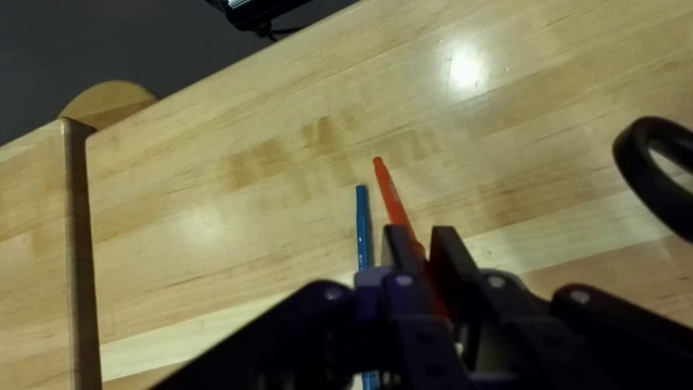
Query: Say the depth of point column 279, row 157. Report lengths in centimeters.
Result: 34
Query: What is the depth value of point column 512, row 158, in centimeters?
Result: 28
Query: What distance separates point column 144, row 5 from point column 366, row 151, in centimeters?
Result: 156
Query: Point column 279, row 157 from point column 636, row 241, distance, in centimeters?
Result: 22
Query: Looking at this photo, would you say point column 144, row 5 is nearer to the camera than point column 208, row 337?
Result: no
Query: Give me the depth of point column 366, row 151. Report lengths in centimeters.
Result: 32
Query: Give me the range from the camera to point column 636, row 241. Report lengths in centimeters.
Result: 25
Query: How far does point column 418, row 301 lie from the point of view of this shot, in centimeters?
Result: 12
